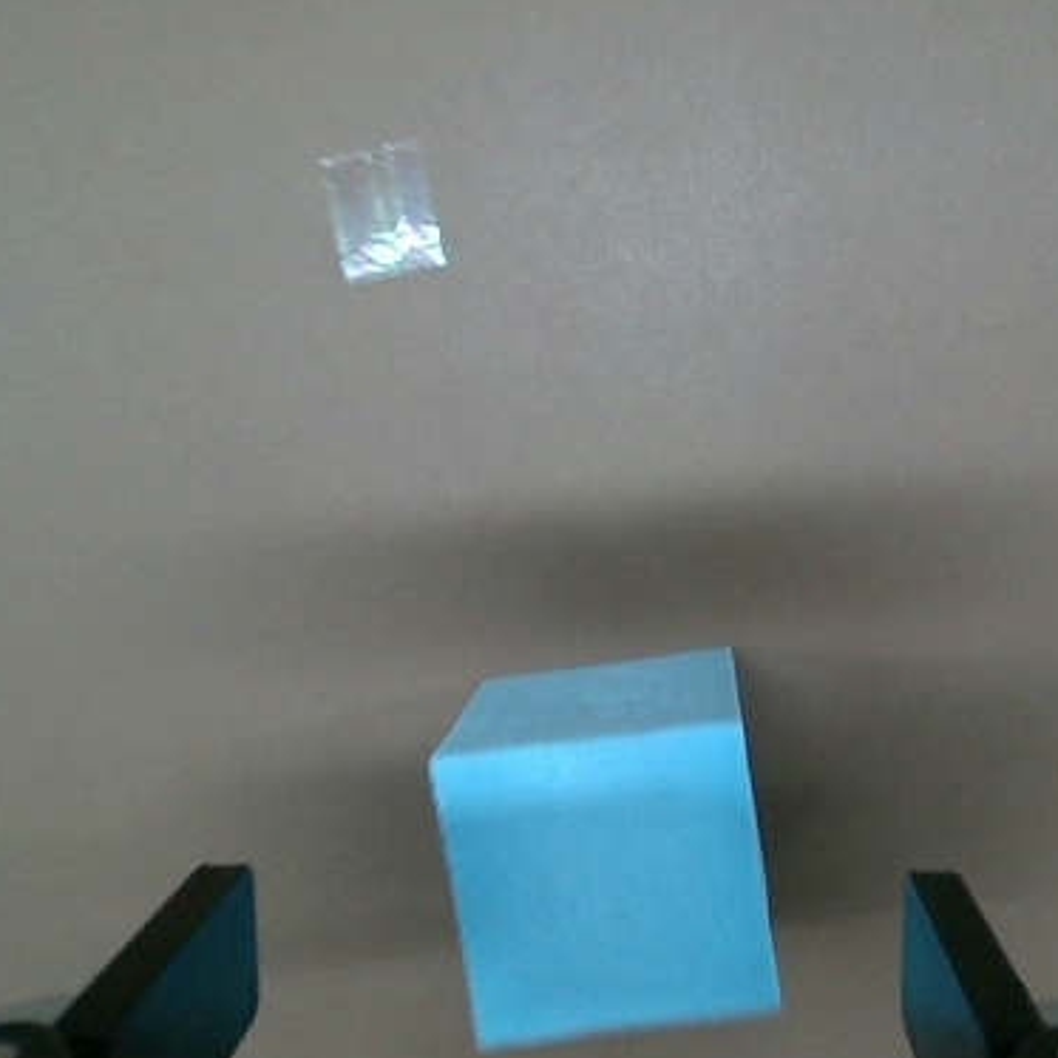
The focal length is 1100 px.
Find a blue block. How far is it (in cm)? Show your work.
Location: (597, 812)
Opposite edges: (451, 870), (755, 829)
Apparent size = √((755 − 451)² + (870 − 829)²) = 307 px
Real size ≈ 5.4 cm
Distance from the camera = focal length × real size ÷ apparent size = 1100 × 5.4 ÷ 307 = 19.3 cm
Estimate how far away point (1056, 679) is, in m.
0.26
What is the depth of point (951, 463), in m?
0.26
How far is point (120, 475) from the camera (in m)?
0.26
